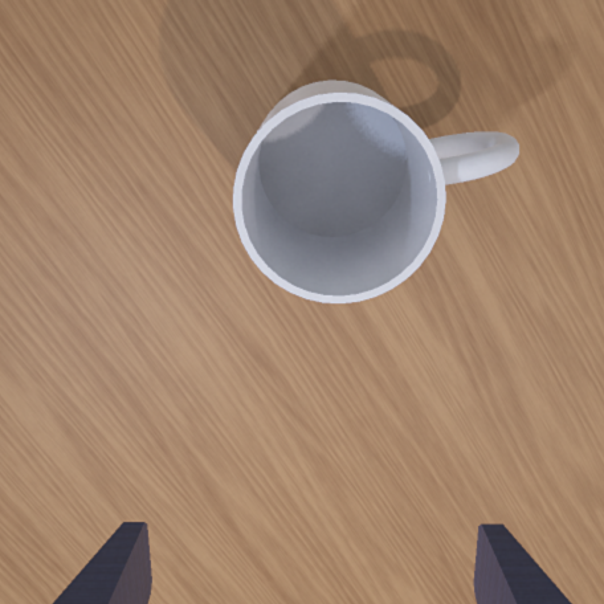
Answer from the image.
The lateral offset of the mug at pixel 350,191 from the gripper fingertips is 0.02 metres to the right.
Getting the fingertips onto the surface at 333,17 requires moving 0.01 metres to the right, 0.11 metres up and 0.24 metres forward.
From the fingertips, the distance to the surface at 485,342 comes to 0.27 metres.
